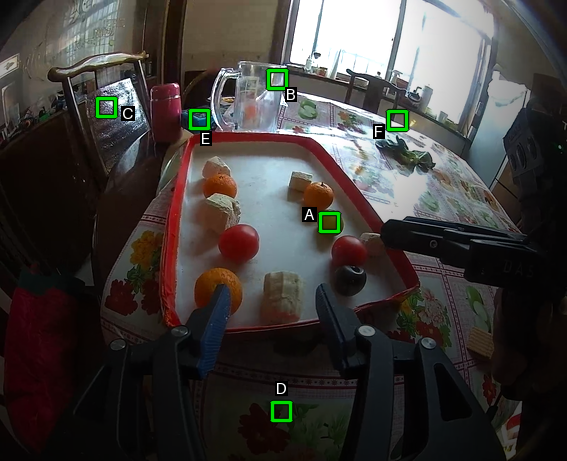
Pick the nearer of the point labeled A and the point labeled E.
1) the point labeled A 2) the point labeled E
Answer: 1) the point labeled A
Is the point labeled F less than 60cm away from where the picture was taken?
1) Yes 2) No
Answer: 2) No
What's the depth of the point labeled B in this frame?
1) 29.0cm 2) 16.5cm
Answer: 1) 29.0cm
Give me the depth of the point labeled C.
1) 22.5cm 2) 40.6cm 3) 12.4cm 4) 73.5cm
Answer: 2) 40.6cm
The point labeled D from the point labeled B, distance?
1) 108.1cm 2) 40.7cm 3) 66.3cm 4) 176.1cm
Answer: 2) 40.7cm
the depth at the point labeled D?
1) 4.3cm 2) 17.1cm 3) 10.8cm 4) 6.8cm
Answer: 3) 10.8cm
